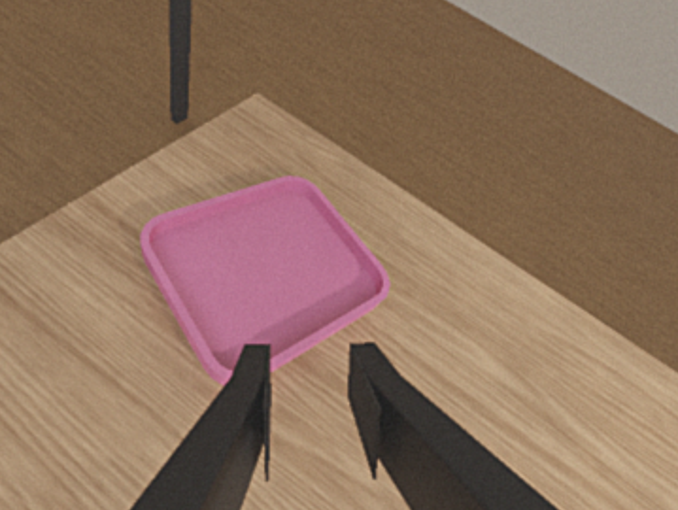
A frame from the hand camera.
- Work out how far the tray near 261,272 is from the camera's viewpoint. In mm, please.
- I'd estimate 323 mm.
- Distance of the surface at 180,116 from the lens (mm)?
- I'd say 1591 mm.
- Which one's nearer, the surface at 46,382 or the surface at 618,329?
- The surface at 46,382 is the nearer one.
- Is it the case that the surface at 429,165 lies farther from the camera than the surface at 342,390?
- Yep.
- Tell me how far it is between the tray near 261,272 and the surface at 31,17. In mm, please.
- Close to 2353 mm.
